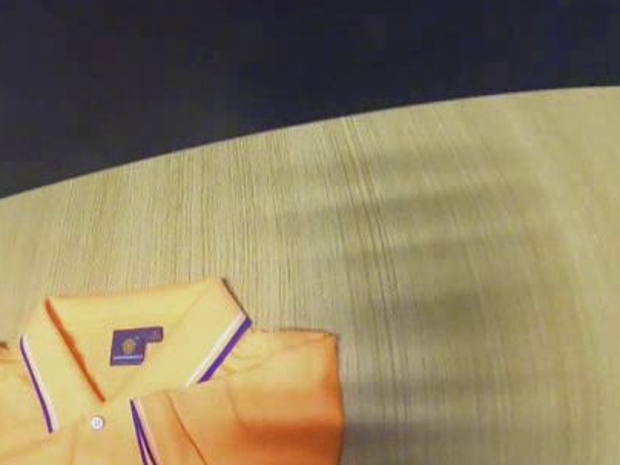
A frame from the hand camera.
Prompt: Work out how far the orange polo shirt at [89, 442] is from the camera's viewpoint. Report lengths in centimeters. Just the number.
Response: 25.2

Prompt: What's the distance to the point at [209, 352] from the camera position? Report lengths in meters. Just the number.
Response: 0.282

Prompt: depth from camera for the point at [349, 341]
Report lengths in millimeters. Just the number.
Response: 284

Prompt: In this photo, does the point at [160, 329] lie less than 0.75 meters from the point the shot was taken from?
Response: Yes.

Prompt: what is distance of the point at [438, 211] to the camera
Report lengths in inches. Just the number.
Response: 12.8

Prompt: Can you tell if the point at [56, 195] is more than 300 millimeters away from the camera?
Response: Yes.

